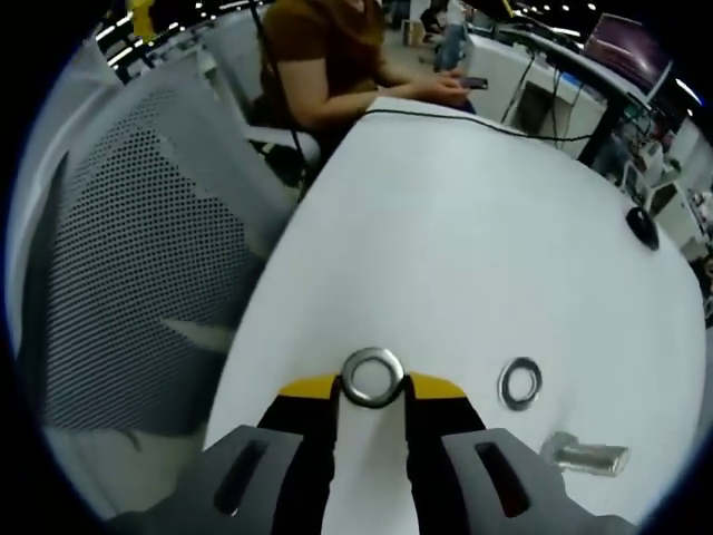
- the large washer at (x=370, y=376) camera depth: 125 mm
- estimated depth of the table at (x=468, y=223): 170 mm
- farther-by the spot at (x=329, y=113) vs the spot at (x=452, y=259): 239 mm
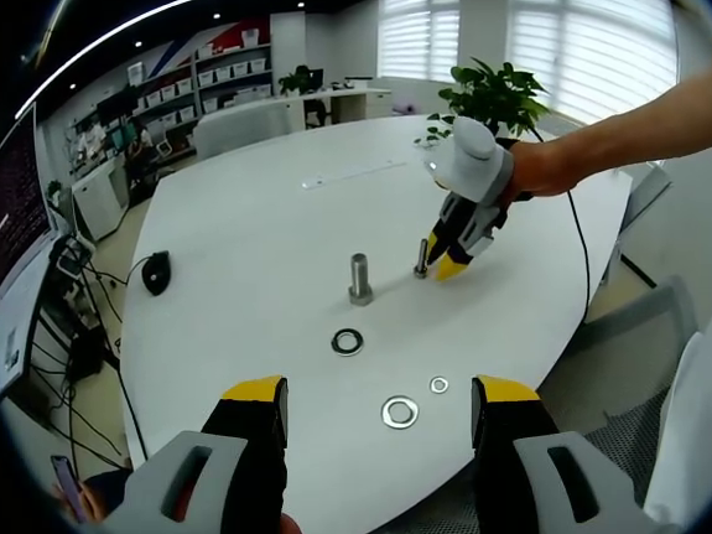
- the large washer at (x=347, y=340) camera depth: 296 mm
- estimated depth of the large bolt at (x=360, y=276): 307 mm
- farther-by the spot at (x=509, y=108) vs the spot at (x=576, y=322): 414 mm
